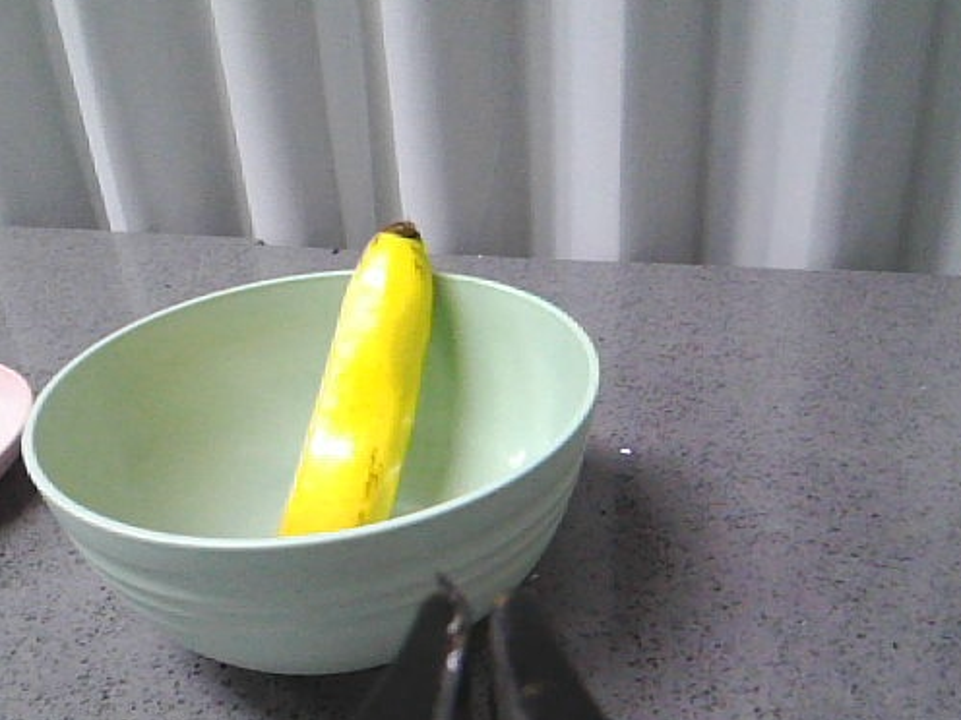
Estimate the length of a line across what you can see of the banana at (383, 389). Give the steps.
Actual size: about 3.9 cm
Opposite edges: (324, 373), (419, 399)
Apparent size = sqrt((419 - 324)^2 + (399 - 373)^2) = 98 px
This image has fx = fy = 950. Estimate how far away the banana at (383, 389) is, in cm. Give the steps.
Distance = focal length * actual size / apparent size = 950 * 3.9 / 98 = 37.8 cm
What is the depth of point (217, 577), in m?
0.259
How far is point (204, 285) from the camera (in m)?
0.680
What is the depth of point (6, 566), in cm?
40.2
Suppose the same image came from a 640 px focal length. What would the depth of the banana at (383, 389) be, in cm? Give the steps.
Distance = focal length * actual size / apparent size = 640 * 3.9 / 98 = 25.5 cm
